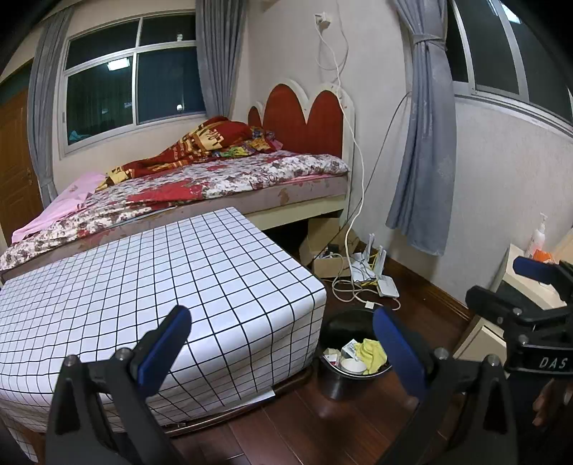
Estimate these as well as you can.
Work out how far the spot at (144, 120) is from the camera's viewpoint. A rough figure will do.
I'd estimate 1.61 m.
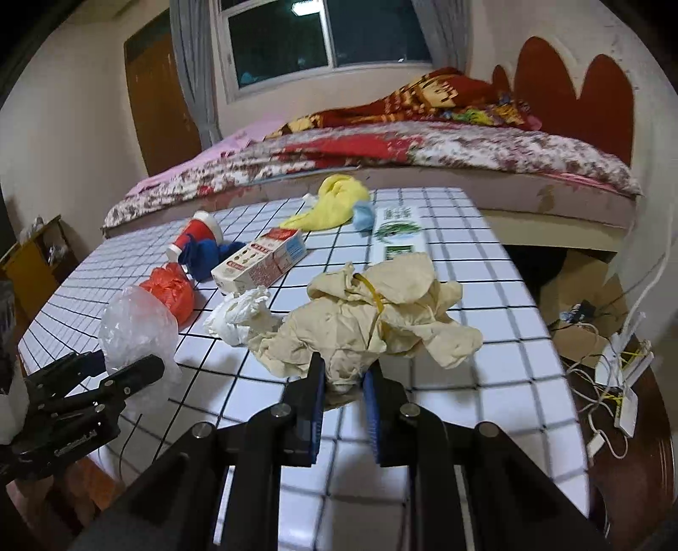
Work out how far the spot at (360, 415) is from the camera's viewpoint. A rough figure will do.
I'd estimate 0.16 m.
